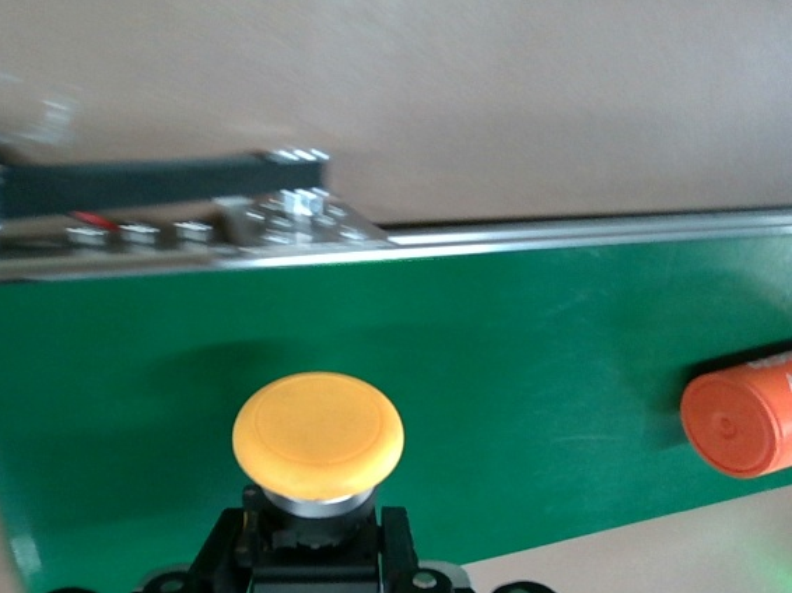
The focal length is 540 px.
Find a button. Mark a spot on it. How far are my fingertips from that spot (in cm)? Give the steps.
Where the fingertips would meet: pixel (314, 538), depth ≈ 16.4 cm
Button: pixel (316, 438), depth ≈ 12.4 cm
Ahead = object depth - fingertip depth = 12.4 - 16.4 = -4.0 cm
Right of the fingertips ≈ 0.3 cm
Down from the fingertips ≈ -3.8 cm
Distance = √(ahead² + right² + down²) = √((-4.0)² + 0.3² + (-3.8)²) = 5.5 cm
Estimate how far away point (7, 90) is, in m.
0.181
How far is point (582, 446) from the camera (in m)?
0.235
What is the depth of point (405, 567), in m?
0.125
